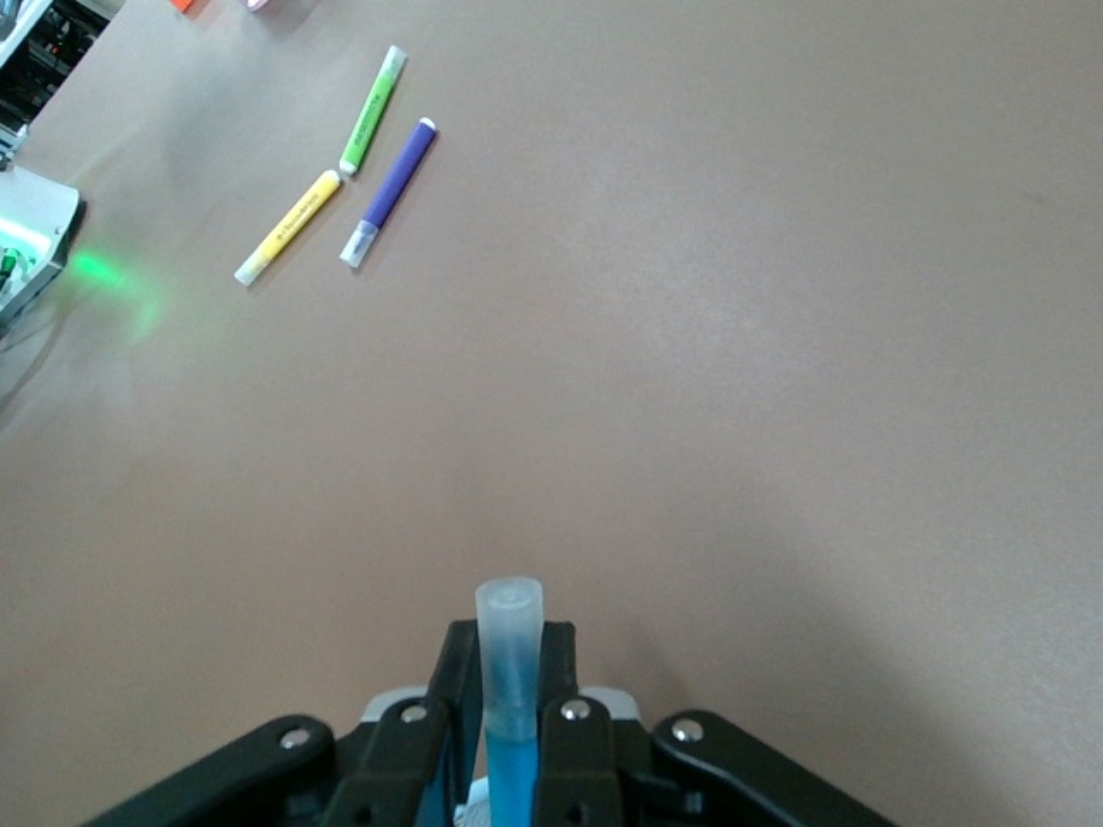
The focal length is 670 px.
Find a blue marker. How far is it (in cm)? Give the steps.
Pixel: (397, 181)
Opposite edges: (348, 263), (431, 121)
Apparent size = sqrt((431 - 348)**2 + (263 - 121)**2) = 164 px
Actual size ~ 13.0 cm
Distance from the camera = focal length * actual size / apparent size = 670 * 13.0 / 164 = 53.1 cm
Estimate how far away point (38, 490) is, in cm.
68.8
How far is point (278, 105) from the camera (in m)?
0.73
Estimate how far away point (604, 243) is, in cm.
39.1
